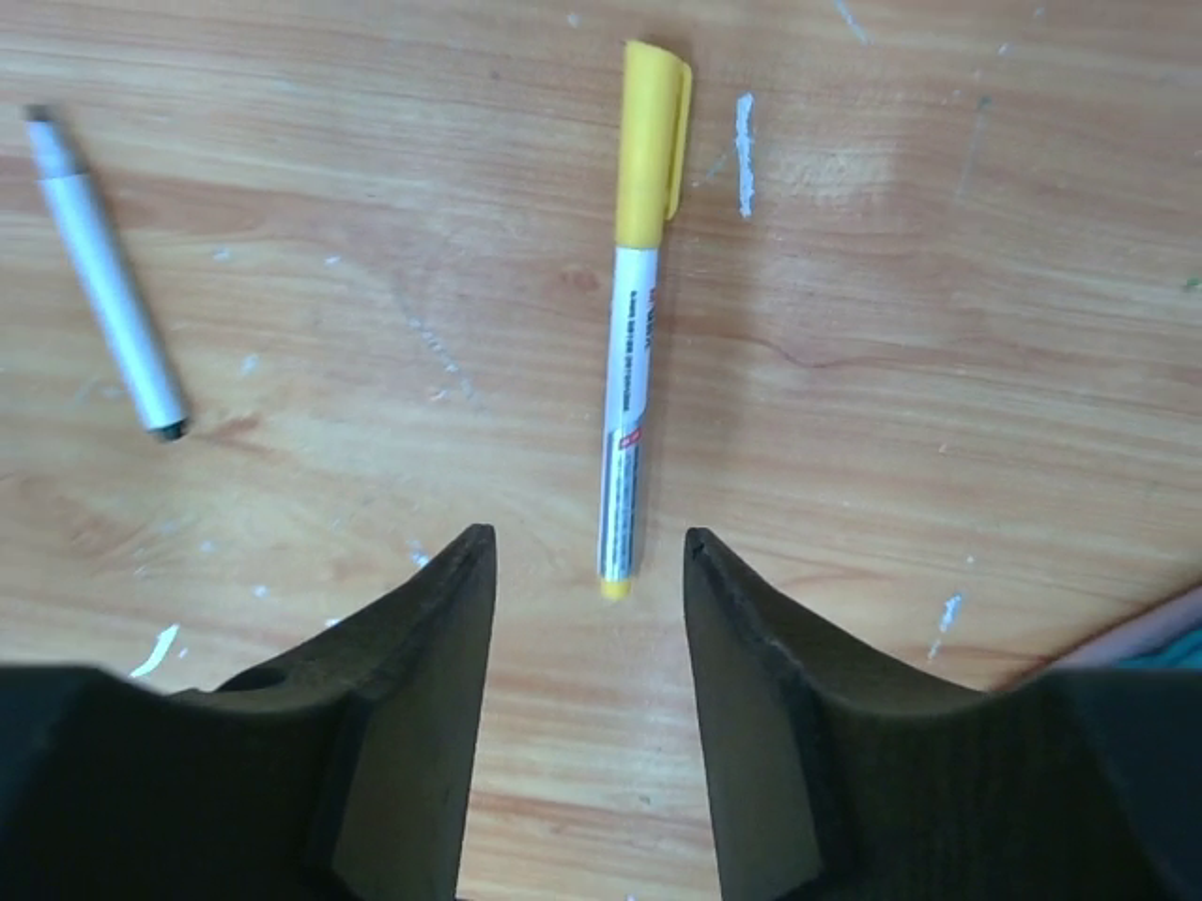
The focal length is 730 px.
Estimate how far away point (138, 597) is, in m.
0.242
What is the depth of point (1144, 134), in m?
0.155
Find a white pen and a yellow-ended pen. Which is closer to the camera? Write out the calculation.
White pen: pixel (72, 198), depth ≈ 17.7 cm
Yellow-ended pen: pixel (658, 89), depth ≈ 15.2 cm
Comparison: 15.2 < 17.7
Closer: yellow-ended pen
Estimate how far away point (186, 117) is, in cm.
17.3
